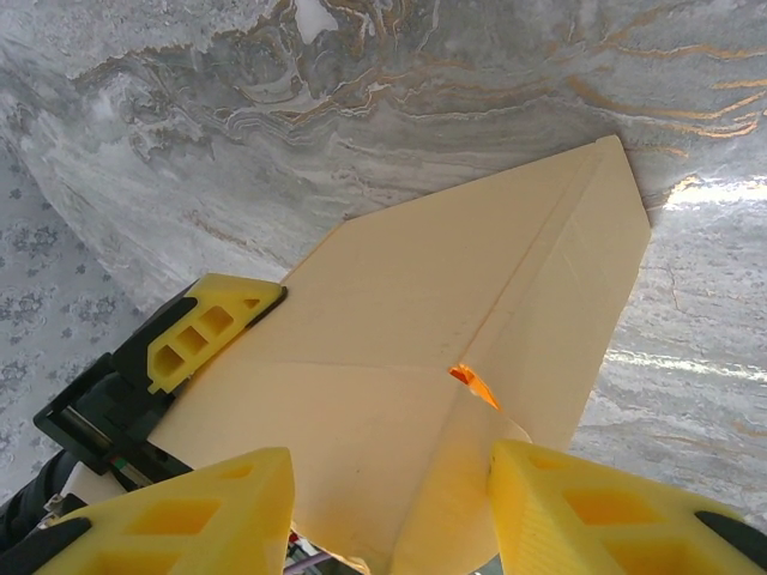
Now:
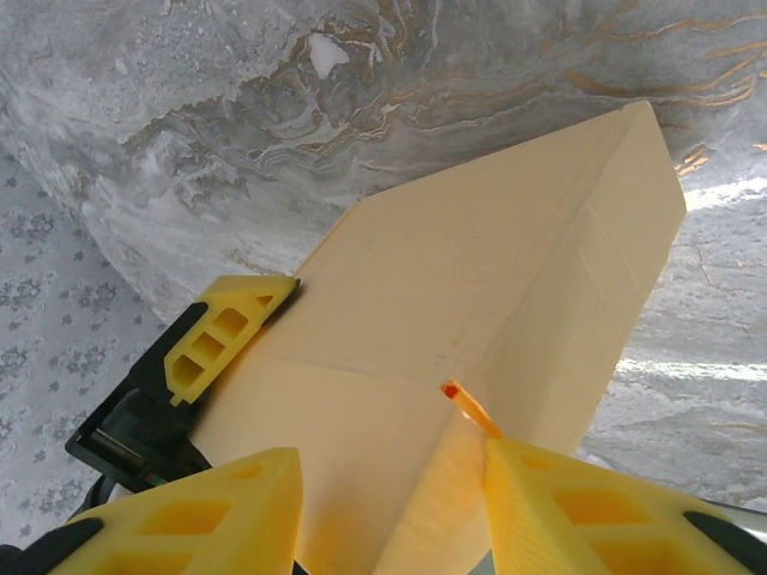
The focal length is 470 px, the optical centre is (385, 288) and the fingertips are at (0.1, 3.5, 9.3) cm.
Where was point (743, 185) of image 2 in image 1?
[727, 218]
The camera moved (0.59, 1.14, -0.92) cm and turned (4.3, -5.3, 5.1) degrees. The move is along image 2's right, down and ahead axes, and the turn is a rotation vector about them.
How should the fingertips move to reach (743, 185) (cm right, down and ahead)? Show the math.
Match in image 1: (727, 218)
Lens distortion: small
Without the rotation = (727, 218) rotated by (-4.3, 5.3, -5.1) degrees = (787, 216)
Parallax in x = 787 - 743 = 44 px
Pixels from centre = 787 - 385 = 402 px
Depth = (focal length · move right - pixels from centre · move ahead) / parallax = (470 · 0.59 - 402 · (-0.92)) / 44 = (277.3 - (-369.84)) / 44 = 647.14 / 44 = 14.7 cm
Right of the camera ≈ 11.4 cm
Down from the camera ≈ -3.3 cm
Offset = (right, down, depth) - fingertips = (11.4, -3.3, 14.7) - (0.1, 3.5, 9.3) = (11.3, -6.8, 5.4) cm
Is that point where the fingertips would close? no
